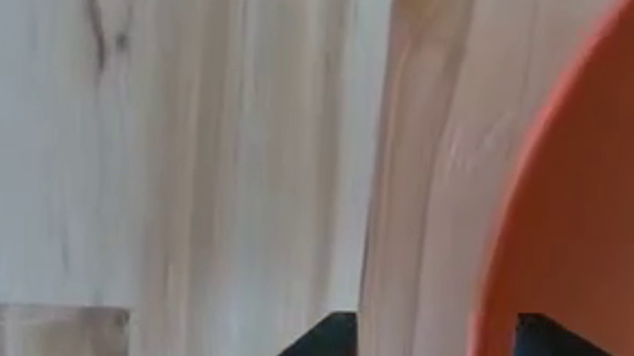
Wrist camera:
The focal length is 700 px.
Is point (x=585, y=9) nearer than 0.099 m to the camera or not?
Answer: No
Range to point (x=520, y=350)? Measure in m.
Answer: 0.10 m
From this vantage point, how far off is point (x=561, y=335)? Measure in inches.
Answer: 4 in
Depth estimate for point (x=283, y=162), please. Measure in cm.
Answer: 13 cm
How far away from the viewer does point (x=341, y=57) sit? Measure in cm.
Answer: 13 cm
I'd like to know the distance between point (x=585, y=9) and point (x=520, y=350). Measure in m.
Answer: 0.07 m
